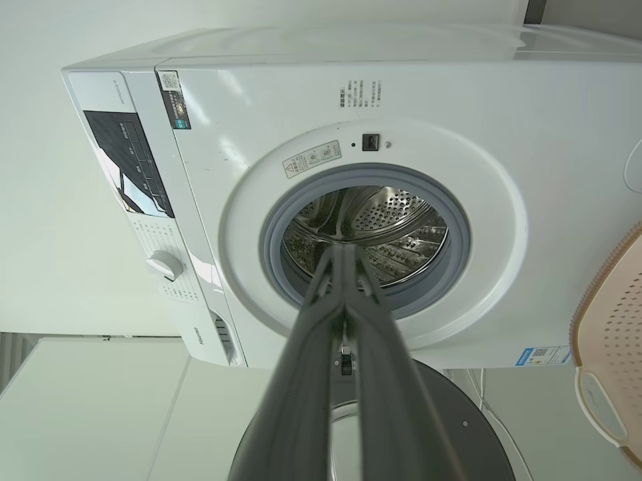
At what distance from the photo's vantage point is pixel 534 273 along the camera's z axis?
52.6 cm

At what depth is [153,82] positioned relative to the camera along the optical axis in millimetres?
381

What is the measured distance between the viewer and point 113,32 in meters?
0.87

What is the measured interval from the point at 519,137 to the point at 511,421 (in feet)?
3.26

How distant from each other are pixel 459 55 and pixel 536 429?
97.9cm

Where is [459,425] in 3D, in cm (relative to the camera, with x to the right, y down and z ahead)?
(23.8, 32.0, 55.3)

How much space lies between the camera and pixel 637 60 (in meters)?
0.34

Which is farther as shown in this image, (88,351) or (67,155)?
(88,351)

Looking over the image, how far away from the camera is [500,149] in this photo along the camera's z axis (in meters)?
0.40

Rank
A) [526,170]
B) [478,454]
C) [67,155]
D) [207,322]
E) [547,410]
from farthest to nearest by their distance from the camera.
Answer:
1. [67,155]
2. [547,410]
3. [207,322]
4. [478,454]
5. [526,170]

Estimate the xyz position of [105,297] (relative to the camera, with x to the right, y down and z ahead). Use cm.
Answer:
(-96.6, 25.6, 151.7)

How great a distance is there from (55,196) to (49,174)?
3.69 inches

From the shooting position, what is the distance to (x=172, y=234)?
0.52m

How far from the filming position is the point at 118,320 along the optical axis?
161.3 centimetres

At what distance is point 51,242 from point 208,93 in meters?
1.35

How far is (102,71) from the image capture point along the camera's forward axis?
384mm

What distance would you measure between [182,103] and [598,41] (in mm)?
612

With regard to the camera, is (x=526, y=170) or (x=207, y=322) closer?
(x=526, y=170)

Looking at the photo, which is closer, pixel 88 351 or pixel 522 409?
pixel 522 409

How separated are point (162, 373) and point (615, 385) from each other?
1.58 metres

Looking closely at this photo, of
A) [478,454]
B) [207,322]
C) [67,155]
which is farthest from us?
[67,155]

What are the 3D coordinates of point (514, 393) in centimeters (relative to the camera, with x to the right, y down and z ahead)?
(59.5, 47.2, 97.5)

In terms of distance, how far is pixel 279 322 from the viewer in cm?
65.6
